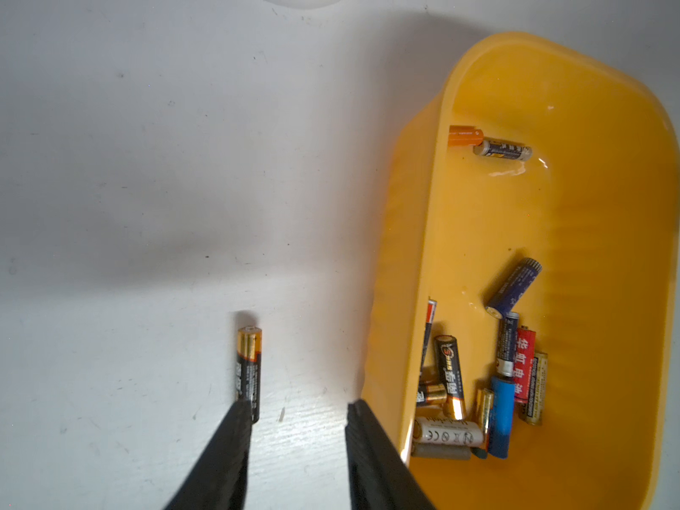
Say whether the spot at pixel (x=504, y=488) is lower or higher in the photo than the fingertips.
Lower

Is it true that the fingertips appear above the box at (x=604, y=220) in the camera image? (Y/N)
N

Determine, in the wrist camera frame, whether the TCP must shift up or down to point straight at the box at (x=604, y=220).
Up

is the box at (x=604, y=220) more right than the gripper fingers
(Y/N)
Y

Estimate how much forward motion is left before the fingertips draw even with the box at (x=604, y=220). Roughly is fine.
12 centimeters

